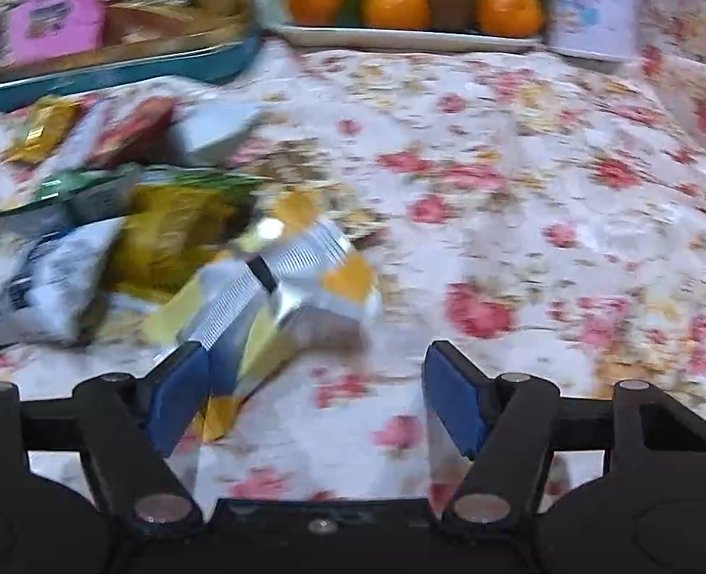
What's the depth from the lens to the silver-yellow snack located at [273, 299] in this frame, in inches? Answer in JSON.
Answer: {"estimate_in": 5.7}
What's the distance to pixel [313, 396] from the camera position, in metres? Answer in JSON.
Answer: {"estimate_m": 0.165}
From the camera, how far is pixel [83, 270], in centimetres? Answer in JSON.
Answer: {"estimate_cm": 16.2}
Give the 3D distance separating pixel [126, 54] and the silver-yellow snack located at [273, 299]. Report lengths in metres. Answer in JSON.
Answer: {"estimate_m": 0.216}
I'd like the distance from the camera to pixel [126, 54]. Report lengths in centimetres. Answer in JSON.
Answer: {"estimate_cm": 27.3}
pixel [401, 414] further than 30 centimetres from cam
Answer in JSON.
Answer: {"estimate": false}
